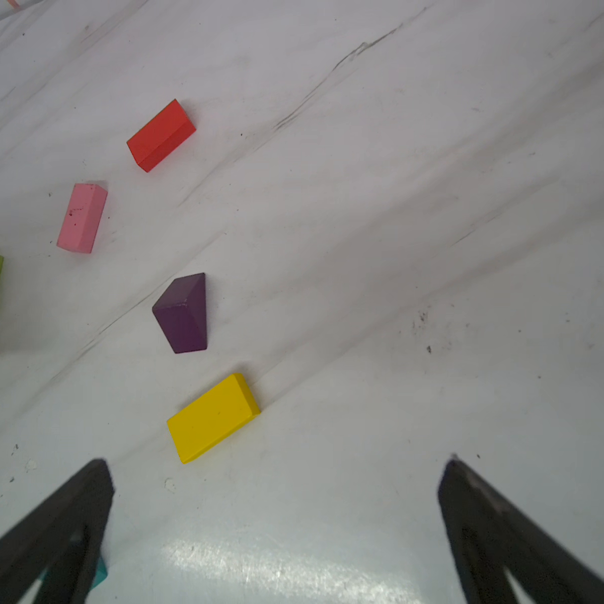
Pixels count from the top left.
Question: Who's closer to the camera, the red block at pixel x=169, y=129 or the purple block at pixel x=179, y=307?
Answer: The purple block

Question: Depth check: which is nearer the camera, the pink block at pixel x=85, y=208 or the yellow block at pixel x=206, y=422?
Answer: The yellow block

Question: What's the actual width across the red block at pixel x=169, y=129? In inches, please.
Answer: Around 1.3 in

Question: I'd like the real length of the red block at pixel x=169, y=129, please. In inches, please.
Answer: Around 2.4 in

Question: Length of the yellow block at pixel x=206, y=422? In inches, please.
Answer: Around 2.5 in

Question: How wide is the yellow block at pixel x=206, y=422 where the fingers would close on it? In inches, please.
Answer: Around 1.2 in

